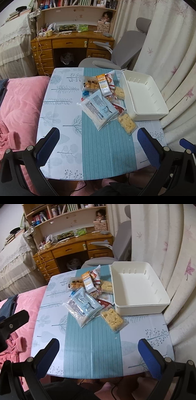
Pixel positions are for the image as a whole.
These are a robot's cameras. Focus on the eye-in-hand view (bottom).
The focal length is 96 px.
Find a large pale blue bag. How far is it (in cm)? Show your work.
Position in the image: (82, 305)
Edge pixels: (71, 315), (92, 297)
Apparent size = √((92 - 71)² + (315 - 297)²) = 28 px
True size ≈ 12.2 cm
Depth = focal length · true size / apparent size = 96 · 12.2 / 28 = 41.8 cm
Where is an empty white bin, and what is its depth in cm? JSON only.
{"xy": [142, 308], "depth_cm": 34.2}
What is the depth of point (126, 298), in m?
0.45
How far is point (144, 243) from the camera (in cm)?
40.4
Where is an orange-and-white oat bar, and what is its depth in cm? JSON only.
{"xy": [88, 282], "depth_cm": 45.6}
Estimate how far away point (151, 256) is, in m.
0.44
